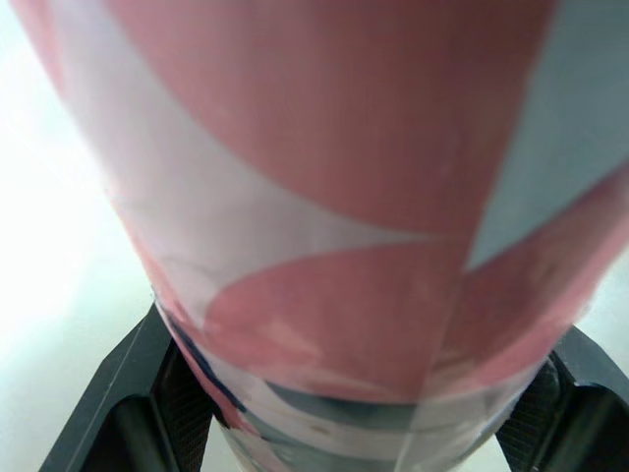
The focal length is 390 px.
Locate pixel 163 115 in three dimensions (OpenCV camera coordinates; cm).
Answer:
(-2.0, -1.6, 5.0)

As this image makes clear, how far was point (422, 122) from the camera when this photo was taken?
44mm

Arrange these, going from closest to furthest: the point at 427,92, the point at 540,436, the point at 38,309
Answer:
1. the point at 427,92
2. the point at 540,436
3. the point at 38,309

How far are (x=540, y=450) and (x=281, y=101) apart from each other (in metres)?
0.072

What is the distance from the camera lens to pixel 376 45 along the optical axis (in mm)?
41

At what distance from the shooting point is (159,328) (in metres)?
0.070

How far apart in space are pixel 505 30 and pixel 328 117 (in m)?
0.022

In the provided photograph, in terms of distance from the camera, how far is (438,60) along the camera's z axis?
0.137 feet

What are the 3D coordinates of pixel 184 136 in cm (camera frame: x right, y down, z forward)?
(-1.7, -1.3, 5.0)

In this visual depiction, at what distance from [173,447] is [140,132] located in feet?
0.174

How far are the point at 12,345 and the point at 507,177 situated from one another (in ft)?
0.428

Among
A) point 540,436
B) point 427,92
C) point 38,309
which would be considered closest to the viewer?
point 427,92

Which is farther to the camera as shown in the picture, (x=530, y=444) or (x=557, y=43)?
(x=530, y=444)

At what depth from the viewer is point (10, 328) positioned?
4.30 inches

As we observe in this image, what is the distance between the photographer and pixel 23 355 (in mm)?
106

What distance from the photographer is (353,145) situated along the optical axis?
0.045 m

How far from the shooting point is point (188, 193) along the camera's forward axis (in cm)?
5.3

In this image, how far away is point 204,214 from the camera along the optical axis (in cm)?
5.3

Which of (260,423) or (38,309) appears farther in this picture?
(38,309)

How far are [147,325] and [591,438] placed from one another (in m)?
0.077

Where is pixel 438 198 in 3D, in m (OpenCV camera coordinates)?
(0.015, -0.005, 0.048)
